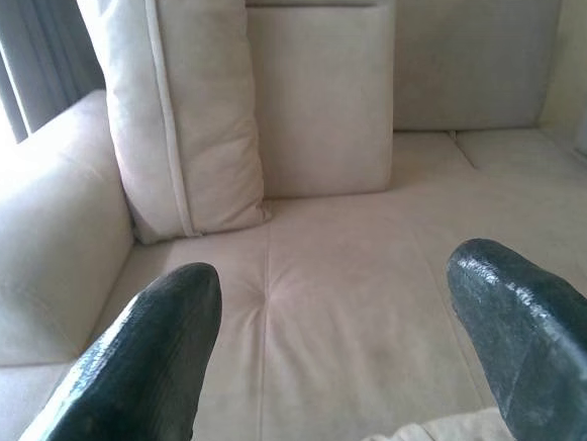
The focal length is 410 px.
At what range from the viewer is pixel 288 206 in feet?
3.021

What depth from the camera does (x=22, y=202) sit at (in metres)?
0.646

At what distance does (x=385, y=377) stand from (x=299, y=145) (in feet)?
1.760

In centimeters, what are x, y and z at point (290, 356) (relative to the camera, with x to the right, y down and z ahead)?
(-0.4, 19.8, 58.9)

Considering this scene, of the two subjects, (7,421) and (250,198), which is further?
(250,198)

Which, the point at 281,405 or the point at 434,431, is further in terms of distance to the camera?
the point at 281,405

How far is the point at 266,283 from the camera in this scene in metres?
0.724

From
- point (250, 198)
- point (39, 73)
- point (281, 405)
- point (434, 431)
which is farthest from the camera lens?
point (39, 73)

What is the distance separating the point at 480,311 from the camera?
0.085 meters

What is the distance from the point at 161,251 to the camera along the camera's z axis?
32.20 inches

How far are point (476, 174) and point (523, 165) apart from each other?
0.157 m

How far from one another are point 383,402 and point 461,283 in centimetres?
49.5

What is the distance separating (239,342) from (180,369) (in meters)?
0.571

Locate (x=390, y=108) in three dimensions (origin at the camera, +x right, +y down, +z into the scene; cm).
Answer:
(21.7, -24.9, 92.2)

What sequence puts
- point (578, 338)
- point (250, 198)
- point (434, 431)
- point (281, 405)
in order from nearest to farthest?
point (578, 338) → point (434, 431) → point (281, 405) → point (250, 198)

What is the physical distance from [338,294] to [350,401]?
0.191m

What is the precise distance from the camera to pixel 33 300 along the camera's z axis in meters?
0.551

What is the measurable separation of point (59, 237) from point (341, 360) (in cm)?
46.6

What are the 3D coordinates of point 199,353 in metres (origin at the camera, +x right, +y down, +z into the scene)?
(-0.019, 0.027, 0.082)

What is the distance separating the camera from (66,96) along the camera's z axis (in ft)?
3.658

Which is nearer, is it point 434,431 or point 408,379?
point 434,431

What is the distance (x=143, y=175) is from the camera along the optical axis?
0.787 m

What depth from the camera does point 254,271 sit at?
0.752 meters
